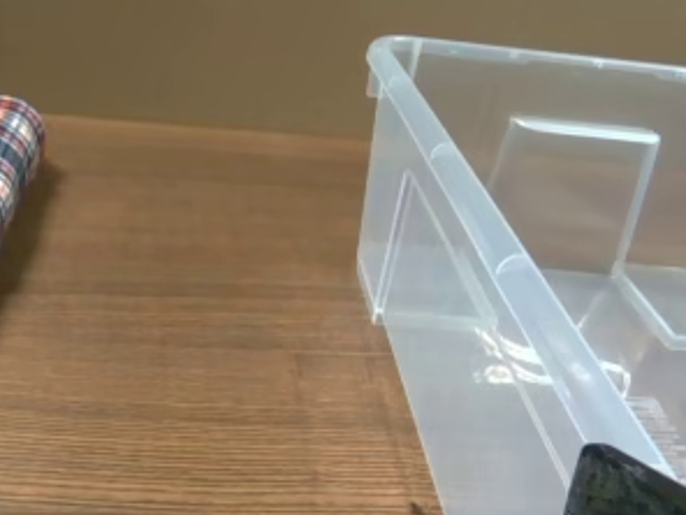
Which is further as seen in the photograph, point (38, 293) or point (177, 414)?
point (38, 293)

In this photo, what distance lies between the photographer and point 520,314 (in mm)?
221

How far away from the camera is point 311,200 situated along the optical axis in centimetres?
53.6

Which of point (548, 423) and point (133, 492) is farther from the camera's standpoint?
point (133, 492)

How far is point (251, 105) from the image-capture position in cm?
61.1

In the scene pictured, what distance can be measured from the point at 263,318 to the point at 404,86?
14.4 centimetres

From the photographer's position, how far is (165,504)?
0.974 feet

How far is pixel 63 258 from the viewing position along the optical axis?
420mm

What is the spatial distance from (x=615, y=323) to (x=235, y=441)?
24.7cm

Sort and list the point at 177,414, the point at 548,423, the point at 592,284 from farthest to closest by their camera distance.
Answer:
the point at 592,284 > the point at 177,414 > the point at 548,423

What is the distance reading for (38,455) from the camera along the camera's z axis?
30.2 centimetres

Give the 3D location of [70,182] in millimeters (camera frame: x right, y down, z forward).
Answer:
(-188, -52, 497)

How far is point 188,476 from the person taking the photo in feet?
1.018

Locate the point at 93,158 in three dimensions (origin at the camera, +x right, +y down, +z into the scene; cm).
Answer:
(-18.3, -7.2, 53.0)

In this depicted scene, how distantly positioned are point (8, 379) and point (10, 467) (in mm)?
53

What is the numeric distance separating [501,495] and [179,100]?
1.414ft

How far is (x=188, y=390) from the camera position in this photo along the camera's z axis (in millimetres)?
352

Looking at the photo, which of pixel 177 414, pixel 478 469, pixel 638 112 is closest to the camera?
pixel 478 469

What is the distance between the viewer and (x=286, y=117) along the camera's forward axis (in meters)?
0.622

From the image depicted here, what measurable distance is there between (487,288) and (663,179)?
0.945 ft

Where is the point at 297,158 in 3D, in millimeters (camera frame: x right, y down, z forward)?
(-37, -77, 587)

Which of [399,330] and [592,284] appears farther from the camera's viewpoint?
[592,284]

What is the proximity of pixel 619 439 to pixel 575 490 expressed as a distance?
0.080m
